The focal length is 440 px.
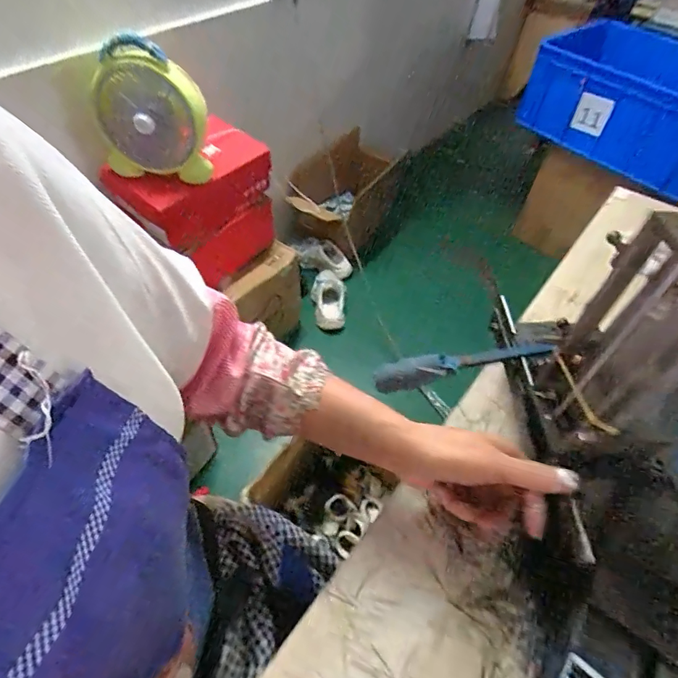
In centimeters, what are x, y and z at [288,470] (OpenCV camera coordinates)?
(-11.9, 30.7, 102.2)

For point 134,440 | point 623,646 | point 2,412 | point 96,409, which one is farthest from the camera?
point 623,646

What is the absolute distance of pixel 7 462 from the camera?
16.2 centimetres

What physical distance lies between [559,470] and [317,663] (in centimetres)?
23.3

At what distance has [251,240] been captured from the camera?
3.882 feet

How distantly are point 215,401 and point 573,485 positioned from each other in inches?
11.00

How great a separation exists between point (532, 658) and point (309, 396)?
0.865 feet

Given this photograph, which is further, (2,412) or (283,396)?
(283,396)

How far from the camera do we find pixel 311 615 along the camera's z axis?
35.0 centimetres

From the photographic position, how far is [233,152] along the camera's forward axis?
3.489 feet

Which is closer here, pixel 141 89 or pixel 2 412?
pixel 2 412

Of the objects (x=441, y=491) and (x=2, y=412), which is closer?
(x=2, y=412)

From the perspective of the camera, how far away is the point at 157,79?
82.5 cm

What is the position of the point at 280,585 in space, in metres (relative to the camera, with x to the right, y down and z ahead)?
(-0.056, 0.236, 0.418)

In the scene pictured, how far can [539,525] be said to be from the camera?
1.099 ft

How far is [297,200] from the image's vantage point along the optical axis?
1469 millimetres

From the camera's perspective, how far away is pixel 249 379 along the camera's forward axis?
14.30 inches

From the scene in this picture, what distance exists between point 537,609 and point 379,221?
1.173m

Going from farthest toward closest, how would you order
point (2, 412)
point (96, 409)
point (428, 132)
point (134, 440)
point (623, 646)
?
point (428, 132) → point (623, 646) → point (134, 440) → point (96, 409) → point (2, 412)

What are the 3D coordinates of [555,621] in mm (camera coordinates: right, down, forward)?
(169, 221, 342)

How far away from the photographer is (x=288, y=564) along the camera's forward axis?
0.437 m

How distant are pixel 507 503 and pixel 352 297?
123.0cm

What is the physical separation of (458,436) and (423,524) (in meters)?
0.106
